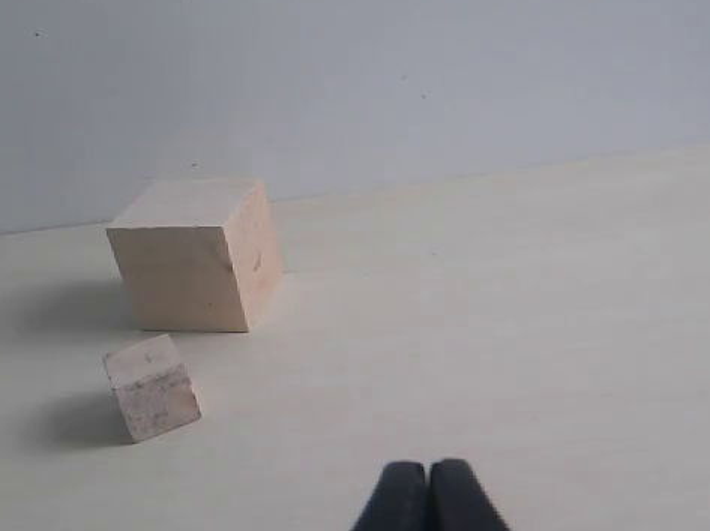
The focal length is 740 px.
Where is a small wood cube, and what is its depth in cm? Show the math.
Position in the image: (152, 387)
Opposite edges: (135, 344), (169, 431)
Size in the image = sqrt((169 - 135)**2 + (431 - 344)**2) = 93 px
Real size ~ 5.2 cm
Distance from the camera = focal length * real size / size in the image = 740 * 5.2 / 93 = 41.4 cm
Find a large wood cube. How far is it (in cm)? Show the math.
Position in the image: (195, 257)
Opposite edges: (114, 255), (278, 255)
Size in the image = 278 - 114 = 164 px
Real size ~ 11.0 cm
Distance from the camera = focal length * real size / size in the image = 740 * 11.0 / 164 = 49.6 cm
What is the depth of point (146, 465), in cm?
39.1
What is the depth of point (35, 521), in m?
0.365
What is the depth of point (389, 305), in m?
0.507
